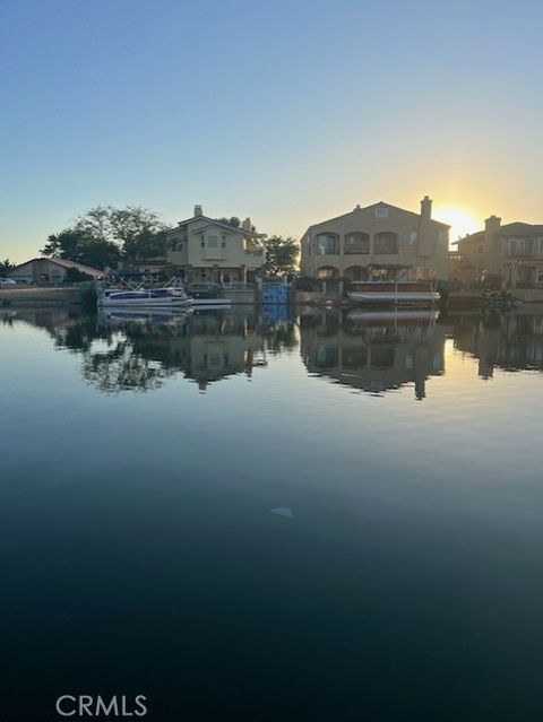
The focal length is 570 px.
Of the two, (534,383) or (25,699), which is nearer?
(25,699)

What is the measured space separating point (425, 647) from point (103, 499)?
4905 mm

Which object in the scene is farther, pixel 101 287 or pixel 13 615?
pixel 101 287

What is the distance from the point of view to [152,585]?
5.89m

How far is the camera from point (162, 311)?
50.8 metres

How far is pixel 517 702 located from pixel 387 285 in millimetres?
52264

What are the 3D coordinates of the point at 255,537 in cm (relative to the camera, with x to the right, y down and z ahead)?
(-20, 216, 695)

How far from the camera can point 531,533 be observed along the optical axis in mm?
7062

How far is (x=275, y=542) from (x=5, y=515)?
3.66 metres

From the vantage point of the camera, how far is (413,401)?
47.8 ft

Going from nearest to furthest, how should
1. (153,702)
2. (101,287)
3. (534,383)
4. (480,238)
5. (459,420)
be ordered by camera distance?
(153,702) < (459,420) < (534,383) < (101,287) < (480,238)

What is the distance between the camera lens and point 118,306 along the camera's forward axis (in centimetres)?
5359

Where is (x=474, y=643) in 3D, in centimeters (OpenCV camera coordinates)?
(181, 252, 505)

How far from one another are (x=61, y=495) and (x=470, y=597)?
567cm

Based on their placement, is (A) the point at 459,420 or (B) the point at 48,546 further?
(A) the point at 459,420

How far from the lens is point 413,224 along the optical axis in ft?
209

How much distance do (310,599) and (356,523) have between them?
1836mm

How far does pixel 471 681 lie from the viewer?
4.58m

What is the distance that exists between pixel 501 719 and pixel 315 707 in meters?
1.38

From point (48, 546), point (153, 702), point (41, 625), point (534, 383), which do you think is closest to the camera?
point (153, 702)

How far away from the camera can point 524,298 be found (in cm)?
6306

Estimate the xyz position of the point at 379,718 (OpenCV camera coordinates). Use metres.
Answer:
(0.80, 2.66, 4.21)

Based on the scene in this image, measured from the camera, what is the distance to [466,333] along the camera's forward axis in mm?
33438
